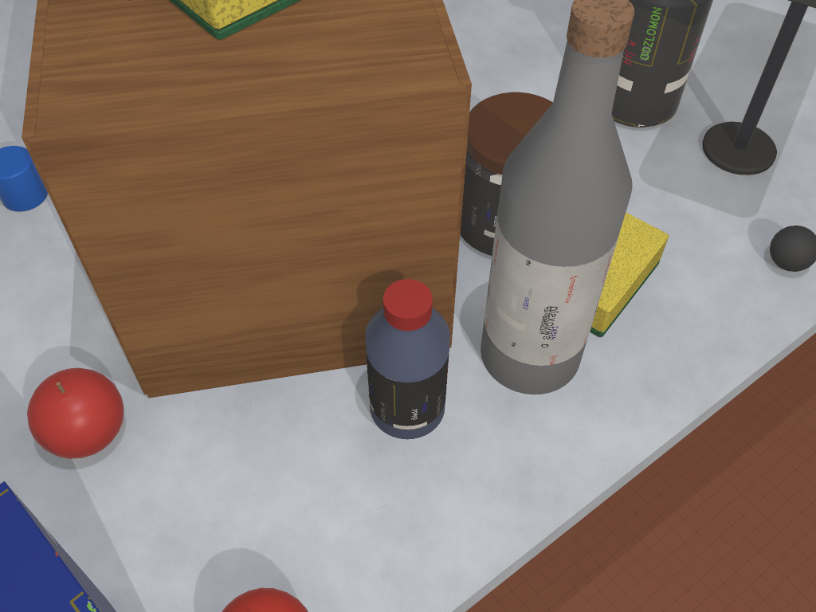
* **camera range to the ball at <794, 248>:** 26.8 in
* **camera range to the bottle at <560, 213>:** 19.1 in
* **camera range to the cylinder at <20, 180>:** 28.3 in
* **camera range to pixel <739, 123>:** 31.5 in
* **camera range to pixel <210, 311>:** 22.4 in
